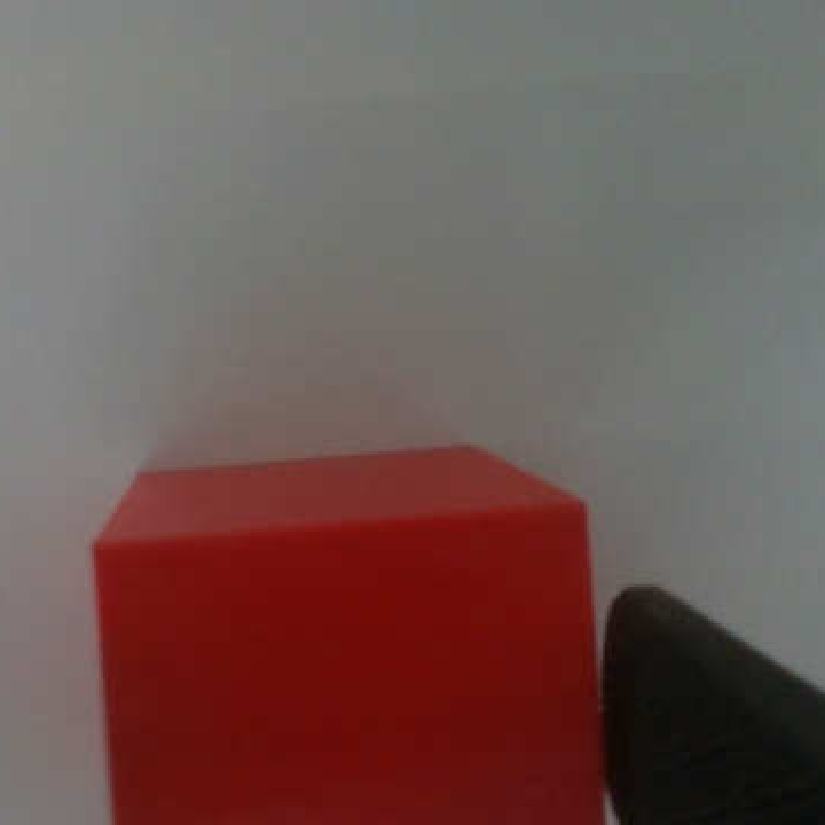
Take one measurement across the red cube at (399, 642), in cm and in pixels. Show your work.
Physical span ~ 5.4 cm
Opposite edges: (105, 661), (592, 631)
Apparent span = sqrt((592 - 105)**2 + (661 - 631)**2) = 488 px
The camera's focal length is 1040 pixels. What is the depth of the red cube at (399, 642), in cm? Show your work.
Distance from the camera = focal length * physical span / apparent span = 1040 * 5.4 / 488 = 11.5 cm
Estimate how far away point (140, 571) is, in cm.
11.3
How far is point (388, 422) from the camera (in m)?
0.17
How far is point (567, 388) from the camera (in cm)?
17.0
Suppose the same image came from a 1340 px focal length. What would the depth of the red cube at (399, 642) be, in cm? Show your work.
Distance from the camera = focal length * physical span / apparent span = 1340 * 5.4 / 488 = 14.8 cm
